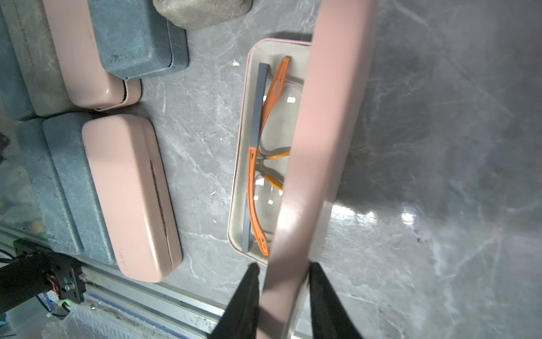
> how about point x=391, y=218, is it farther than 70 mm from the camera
Yep
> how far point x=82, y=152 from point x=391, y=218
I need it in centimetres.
Approx. 29.7 cm
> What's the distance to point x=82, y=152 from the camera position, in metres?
Approx. 0.199 m
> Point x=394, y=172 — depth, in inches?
Approx. 5.1 in
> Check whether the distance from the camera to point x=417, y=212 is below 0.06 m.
Nope
